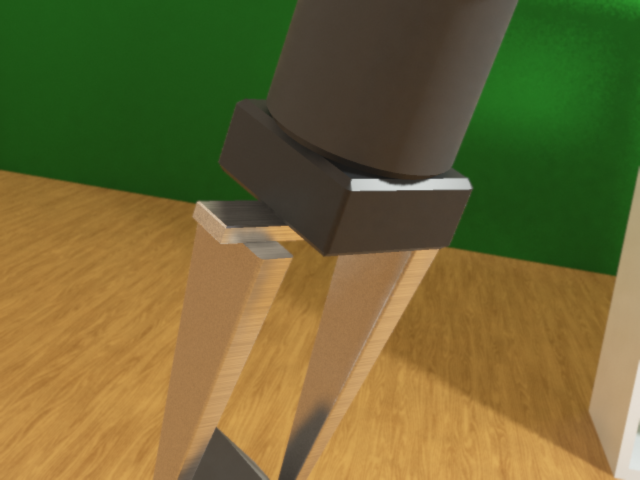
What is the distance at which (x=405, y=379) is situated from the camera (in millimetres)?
1887

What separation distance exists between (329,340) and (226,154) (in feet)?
0.277

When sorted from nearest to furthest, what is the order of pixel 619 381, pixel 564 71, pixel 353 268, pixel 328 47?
pixel 328 47, pixel 353 268, pixel 619 381, pixel 564 71

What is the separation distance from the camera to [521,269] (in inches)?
118.92

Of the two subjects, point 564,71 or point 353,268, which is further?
point 564,71

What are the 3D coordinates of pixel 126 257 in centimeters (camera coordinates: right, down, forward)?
(-41.9, 3.8, 244.5)

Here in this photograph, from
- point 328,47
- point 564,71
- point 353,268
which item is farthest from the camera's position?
point 564,71

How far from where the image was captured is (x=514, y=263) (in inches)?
121.71

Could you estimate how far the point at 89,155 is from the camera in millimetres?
3245

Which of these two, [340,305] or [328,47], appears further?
[340,305]

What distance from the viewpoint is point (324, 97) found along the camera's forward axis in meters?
0.317

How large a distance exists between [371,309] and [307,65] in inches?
3.93

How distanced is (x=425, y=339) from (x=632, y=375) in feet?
2.047

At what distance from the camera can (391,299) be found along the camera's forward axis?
37.9 centimetres

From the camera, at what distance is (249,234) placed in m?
0.331

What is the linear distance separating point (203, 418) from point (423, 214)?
0.095 m

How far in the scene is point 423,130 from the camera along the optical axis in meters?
0.320

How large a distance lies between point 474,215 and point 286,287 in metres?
0.917

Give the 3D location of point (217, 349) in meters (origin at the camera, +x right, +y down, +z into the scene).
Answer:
(-0.031, 0.034, 0.346)

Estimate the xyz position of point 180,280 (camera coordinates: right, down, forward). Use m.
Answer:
(-0.286, 0.083, 2.318)

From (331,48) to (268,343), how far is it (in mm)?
1676

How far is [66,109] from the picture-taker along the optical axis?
10.594 ft
